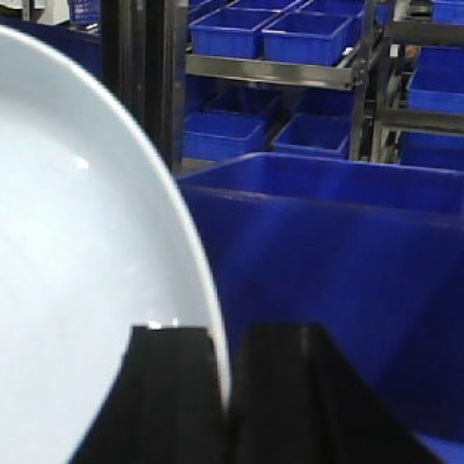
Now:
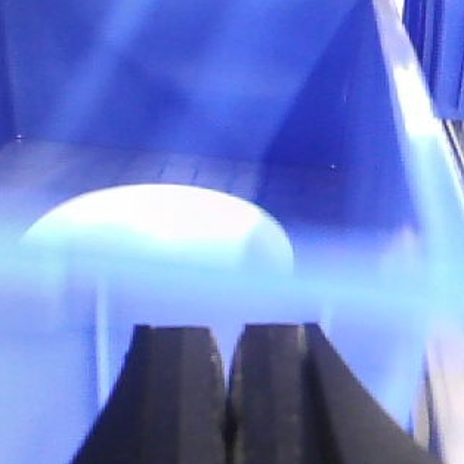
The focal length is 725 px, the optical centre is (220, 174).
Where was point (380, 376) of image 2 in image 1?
out of view
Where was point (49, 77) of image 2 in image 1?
hidden
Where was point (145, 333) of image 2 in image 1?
on the gripper
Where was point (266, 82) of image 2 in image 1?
[381, 310]
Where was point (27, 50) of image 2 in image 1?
hidden
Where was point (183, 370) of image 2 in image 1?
on the gripper
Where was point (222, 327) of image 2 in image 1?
out of view
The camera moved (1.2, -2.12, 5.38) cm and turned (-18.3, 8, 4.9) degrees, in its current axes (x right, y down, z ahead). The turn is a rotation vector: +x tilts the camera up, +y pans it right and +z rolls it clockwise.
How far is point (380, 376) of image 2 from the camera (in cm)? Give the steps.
Same point in image 1: out of view, so can't triangulate
Estimated depth ≈ 22.7 cm
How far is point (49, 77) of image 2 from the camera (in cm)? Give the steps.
Same point in image 1: hidden, so can't triangulate
Estimated depth ≈ 65.4 cm
